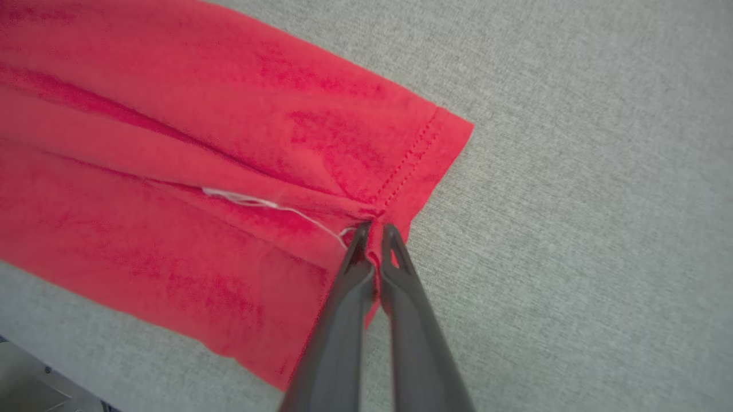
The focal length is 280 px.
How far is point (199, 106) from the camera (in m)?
0.114
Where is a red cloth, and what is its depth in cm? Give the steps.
Pixel: (169, 100)
Endpoints: (123, 310), (257, 21)
Apparent size = √((257 - 123)² + (310 - 21)²) = 319 px
Actual size ≈ 13.3 cm
Depth = focal length · actual size / apparent size = 280 · 13.3 / 319 = 11.7 cm
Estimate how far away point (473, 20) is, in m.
0.131
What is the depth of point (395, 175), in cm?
11.7
